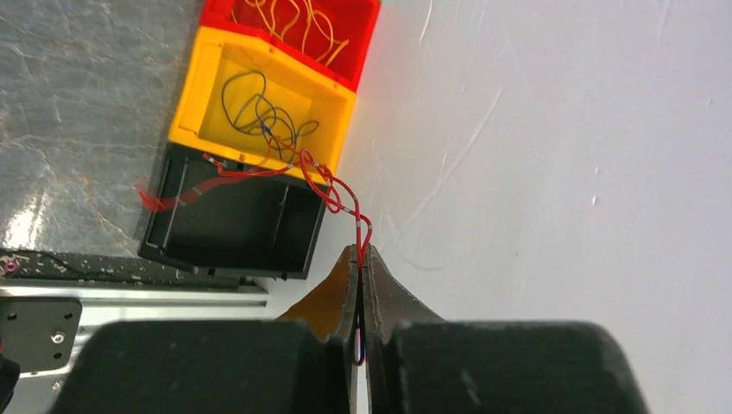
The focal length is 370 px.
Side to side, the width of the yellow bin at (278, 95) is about 12.0 centimeters.
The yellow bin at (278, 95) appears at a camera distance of 47.1 centimeters.
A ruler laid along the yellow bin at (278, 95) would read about 18.2 centimeters.
